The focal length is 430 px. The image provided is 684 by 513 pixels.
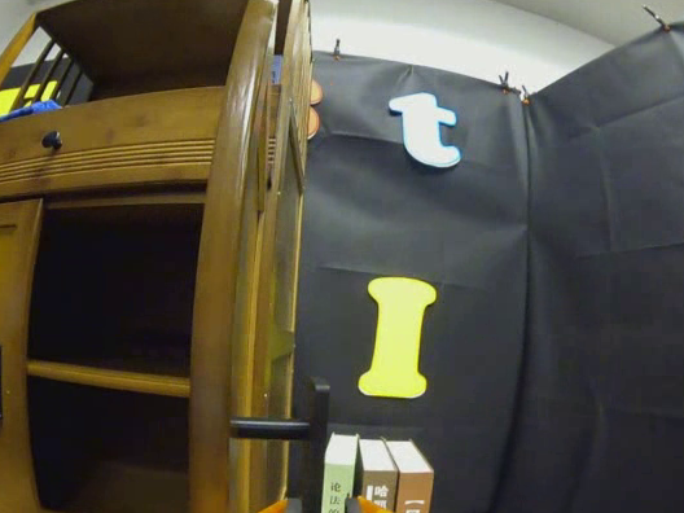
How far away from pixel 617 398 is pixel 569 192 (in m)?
0.564

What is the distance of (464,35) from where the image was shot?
1602 millimetres

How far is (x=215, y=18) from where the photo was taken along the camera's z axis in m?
0.734

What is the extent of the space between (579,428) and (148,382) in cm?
83.9

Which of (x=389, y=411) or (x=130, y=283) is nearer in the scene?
(x=130, y=283)

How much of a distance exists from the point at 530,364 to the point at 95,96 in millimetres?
1382

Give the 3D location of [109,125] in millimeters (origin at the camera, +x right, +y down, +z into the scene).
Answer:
(-280, -196, 435)

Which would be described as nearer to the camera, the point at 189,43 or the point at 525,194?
the point at 189,43

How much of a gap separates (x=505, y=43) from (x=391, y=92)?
100.7 centimetres

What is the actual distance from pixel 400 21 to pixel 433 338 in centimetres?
156.0

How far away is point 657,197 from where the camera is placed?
0.662 metres

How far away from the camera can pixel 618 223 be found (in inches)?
29.89

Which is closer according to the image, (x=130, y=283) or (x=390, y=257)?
(x=130, y=283)

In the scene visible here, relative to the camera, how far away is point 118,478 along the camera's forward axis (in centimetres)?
53.6

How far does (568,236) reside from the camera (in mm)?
909

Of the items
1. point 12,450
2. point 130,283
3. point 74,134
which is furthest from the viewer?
point 130,283

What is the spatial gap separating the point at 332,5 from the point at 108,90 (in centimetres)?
117.7

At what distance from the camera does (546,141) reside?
1.039 meters

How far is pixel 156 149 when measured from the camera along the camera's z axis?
16.60 inches

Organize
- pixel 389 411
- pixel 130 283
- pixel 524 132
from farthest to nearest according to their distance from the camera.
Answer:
1. pixel 524 132
2. pixel 389 411
3. pixel 130 283

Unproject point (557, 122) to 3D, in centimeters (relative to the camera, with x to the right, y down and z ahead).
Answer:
(60.1, -44.4, 100.0)

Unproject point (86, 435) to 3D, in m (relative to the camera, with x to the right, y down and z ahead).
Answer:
(-0.490, 0.374, 0.611)

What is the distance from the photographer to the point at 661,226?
0.646 meters
